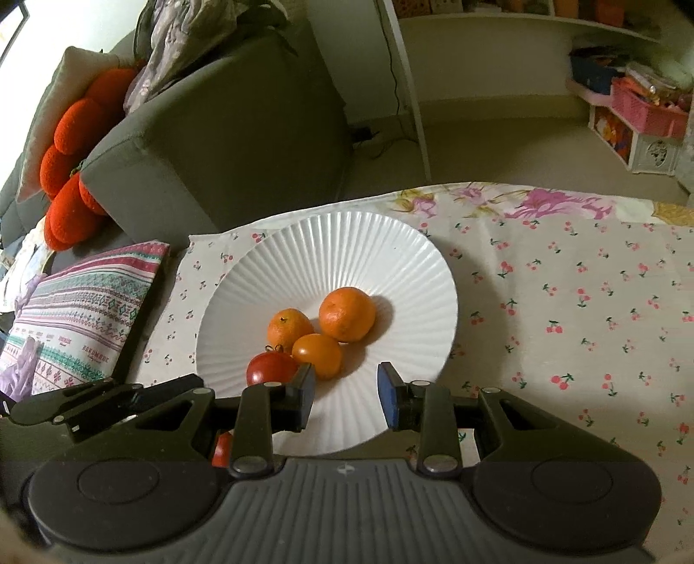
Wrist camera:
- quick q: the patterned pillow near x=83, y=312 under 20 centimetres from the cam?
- no
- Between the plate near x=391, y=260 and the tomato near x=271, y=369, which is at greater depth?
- the plate
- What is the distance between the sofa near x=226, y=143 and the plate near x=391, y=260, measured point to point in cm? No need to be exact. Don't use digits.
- thirty centimetres
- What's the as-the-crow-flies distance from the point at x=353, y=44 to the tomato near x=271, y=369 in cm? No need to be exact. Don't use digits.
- one hundred three centimetres
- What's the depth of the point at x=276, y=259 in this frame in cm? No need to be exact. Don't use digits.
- thirty centimetres
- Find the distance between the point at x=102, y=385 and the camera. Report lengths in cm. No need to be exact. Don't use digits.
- sixteen centimetres
